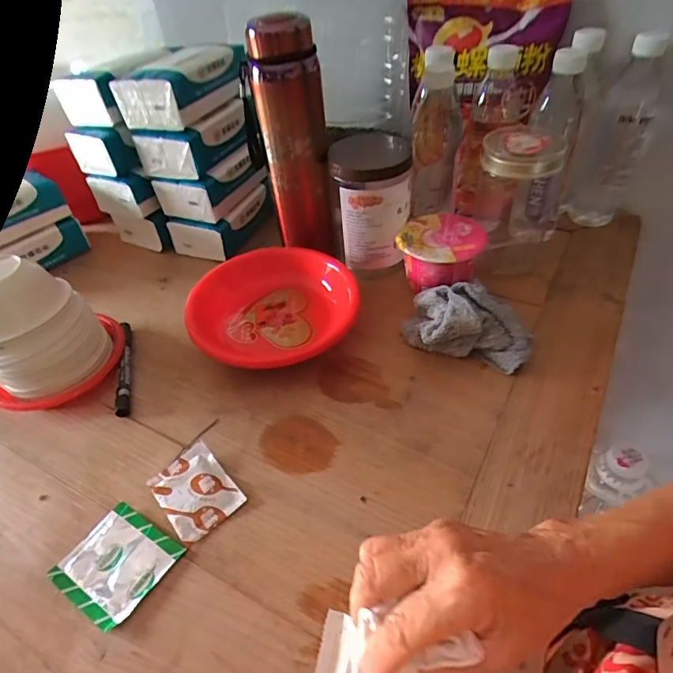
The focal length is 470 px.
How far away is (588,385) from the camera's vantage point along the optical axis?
0.47m

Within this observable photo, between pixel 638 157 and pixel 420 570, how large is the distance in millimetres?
600

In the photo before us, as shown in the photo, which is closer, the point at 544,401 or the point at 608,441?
the point at 544,401

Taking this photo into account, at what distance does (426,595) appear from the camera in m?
0.23

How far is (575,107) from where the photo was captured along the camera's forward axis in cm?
52.7

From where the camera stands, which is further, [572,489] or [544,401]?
[544,401]

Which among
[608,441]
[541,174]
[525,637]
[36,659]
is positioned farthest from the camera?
[608,441]

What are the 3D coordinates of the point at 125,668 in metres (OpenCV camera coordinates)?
(-0.148, 0.233, 0.330)

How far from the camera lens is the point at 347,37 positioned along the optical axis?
2.203 feet

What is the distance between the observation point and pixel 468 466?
1.379 feet

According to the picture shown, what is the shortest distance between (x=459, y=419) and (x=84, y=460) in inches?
14.22

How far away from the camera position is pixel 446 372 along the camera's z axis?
0.49 metres

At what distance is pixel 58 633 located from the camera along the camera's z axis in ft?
1.14

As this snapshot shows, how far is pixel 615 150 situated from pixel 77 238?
74.7cm

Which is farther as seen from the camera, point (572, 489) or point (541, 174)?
point (541, 174)

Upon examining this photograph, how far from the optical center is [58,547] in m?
0.39

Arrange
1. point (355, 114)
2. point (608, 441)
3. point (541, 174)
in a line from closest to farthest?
point (541, 174) < point (355, 114) < point (608, 441)

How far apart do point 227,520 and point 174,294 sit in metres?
0.33

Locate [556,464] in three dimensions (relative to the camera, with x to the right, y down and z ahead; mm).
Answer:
(193, 113, 413)

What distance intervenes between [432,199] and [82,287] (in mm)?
507

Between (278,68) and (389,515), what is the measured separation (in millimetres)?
448

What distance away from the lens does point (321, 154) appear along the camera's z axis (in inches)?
21.54

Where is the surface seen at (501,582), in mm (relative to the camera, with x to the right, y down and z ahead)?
(80, 119, 227)
